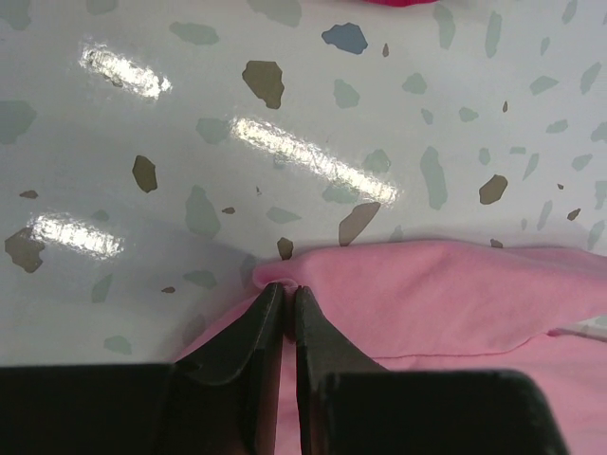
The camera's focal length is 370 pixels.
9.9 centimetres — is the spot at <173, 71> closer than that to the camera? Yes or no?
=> no
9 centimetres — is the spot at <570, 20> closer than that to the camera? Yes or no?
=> no
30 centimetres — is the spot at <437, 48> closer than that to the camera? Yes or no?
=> yes
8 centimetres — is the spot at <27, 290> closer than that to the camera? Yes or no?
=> no
